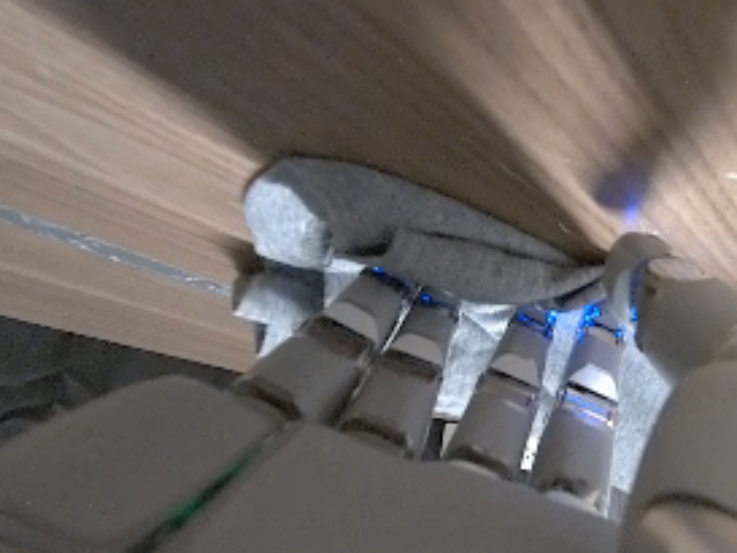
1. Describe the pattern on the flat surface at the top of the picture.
Streaky wood grain
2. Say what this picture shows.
A robotic hand with several jointed fingers is gripping a piece of grey fabric against a wooden surface.
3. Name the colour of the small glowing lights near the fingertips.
The small lights near the fingertips are blue.
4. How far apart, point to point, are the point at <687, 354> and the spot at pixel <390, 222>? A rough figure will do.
7 centimeters
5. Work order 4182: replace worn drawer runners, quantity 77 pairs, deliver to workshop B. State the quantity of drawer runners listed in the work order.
77 pairs
